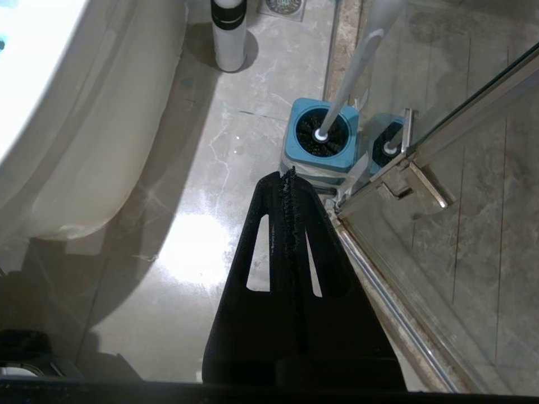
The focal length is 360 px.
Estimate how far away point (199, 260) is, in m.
0.653
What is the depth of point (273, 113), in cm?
73.1
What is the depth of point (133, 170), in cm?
65.3
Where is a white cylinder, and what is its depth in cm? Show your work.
Pixel: (235, 26)
Edges: (213, 36), (246, 35)
Size in the image = √((246 − 213)² + (36 − 35)²) = 33 px
Actual size ≈ 5.8 cm
Depth = focal length × actual size / size in the image = 360 × 5.8 / 33 = 63.3 cm
